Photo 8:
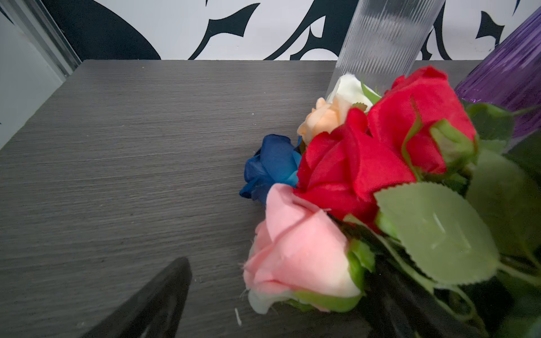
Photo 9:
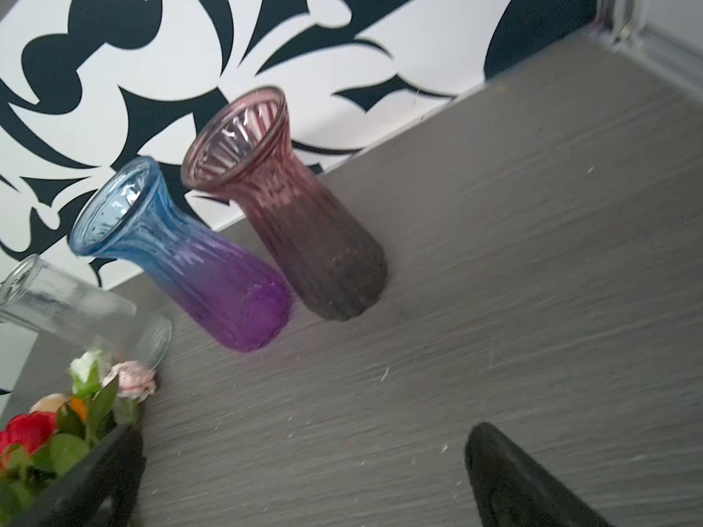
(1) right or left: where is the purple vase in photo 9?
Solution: Left.
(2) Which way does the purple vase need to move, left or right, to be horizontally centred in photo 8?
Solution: Left.
